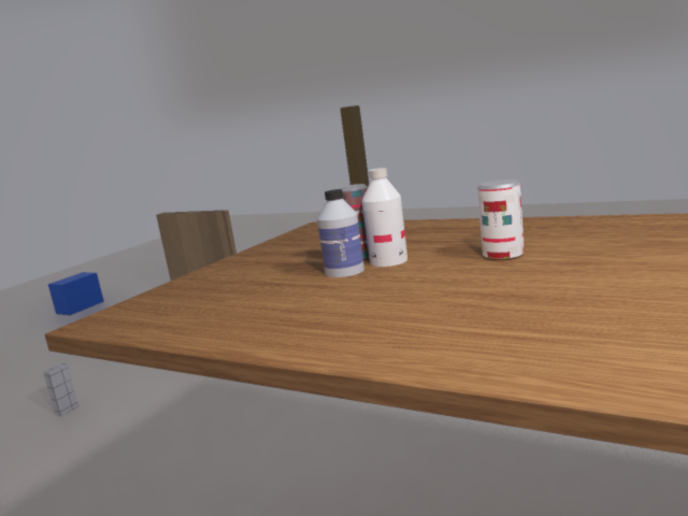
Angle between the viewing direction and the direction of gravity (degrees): 76
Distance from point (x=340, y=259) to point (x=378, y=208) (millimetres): 108
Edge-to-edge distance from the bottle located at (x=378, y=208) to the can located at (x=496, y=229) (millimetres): 130
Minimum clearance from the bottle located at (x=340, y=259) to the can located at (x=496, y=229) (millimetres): 200
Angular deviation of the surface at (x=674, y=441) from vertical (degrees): 0
